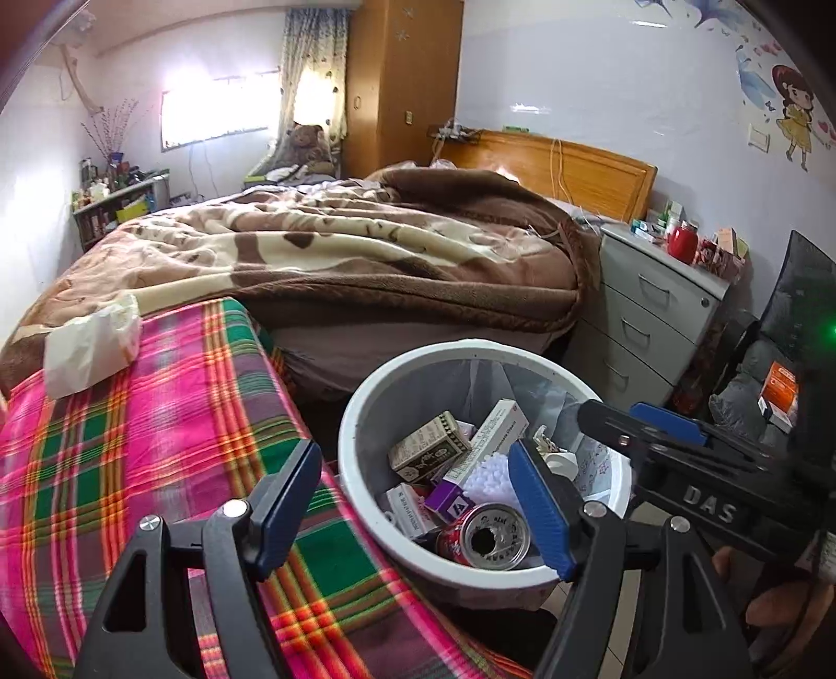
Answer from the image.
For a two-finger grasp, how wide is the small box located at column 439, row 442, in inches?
1.6 inches

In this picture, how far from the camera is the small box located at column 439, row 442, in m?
0.278 meters

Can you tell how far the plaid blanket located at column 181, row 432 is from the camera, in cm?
21.3 centimeters

